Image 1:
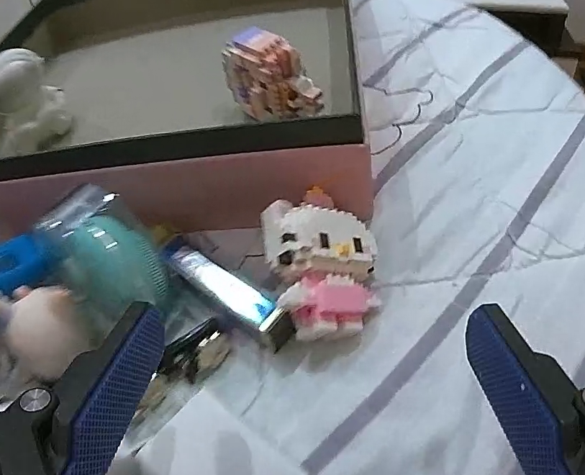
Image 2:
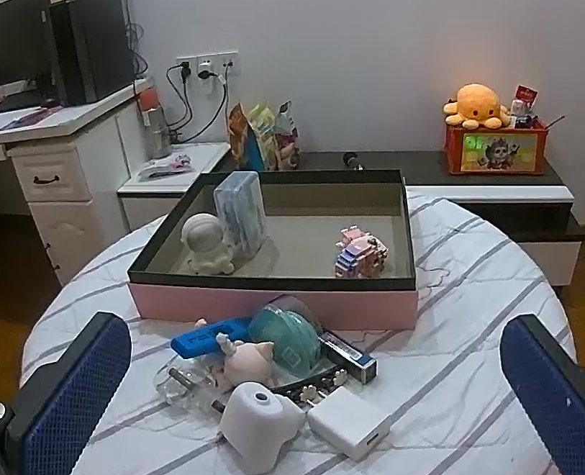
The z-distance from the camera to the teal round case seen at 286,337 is 36.0cm.
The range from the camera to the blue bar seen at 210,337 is 35.2cm.
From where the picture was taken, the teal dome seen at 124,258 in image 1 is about 16.2cm away.
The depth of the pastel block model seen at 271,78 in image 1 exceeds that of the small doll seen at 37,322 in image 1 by 4.3cm.
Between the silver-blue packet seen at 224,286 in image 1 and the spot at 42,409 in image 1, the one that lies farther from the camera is the silver-blue packet seen at 224,286 in image 1.
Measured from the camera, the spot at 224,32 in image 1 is 31.3cm away.
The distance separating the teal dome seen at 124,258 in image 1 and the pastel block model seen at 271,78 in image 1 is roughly 10.6cm.
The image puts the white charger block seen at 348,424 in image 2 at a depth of 29.7cm.
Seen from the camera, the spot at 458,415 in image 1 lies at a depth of 14.0cm.
